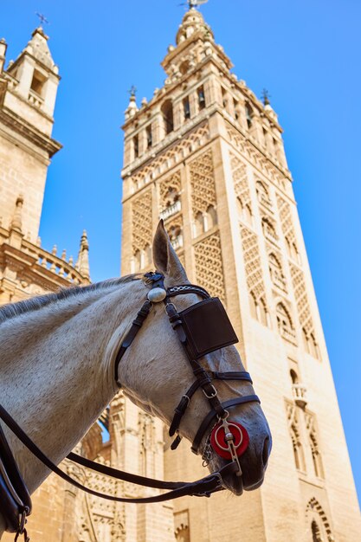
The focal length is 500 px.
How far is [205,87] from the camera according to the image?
2491 centimetres

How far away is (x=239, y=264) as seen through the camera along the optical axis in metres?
18.1

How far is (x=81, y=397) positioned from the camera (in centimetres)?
203

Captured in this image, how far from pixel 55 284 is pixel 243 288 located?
875 cm

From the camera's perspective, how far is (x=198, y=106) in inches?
981

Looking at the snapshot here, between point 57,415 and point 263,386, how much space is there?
14.5 m

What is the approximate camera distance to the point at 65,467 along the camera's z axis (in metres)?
8.48

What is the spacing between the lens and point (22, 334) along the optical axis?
212cm

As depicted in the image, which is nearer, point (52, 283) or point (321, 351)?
point (52, 283)

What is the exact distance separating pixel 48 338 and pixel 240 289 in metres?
15.3

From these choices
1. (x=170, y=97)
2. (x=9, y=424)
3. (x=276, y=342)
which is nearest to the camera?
(x=9, y=424)

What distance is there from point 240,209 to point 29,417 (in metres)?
19.2

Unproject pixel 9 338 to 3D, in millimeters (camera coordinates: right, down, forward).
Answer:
(-717, 281, 2086)

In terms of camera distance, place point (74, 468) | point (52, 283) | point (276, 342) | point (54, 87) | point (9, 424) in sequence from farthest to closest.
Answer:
point (276, 342), point (54, 87), point (52, 283), point (74, 468), point (9, 424)

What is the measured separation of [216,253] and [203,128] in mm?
7383

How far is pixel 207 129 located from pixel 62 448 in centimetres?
2234

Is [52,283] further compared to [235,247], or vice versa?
[235,247]

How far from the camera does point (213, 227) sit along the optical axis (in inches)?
786

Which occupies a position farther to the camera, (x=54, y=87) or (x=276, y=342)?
(x=276, y=342)

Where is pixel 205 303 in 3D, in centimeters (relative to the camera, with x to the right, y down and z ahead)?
(11, 14, 213)

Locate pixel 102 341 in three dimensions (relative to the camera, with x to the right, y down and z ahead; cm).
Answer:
(-34, 31, 217)

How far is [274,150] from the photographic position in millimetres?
27609

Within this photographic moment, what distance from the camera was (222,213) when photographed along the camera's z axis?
19656 mm
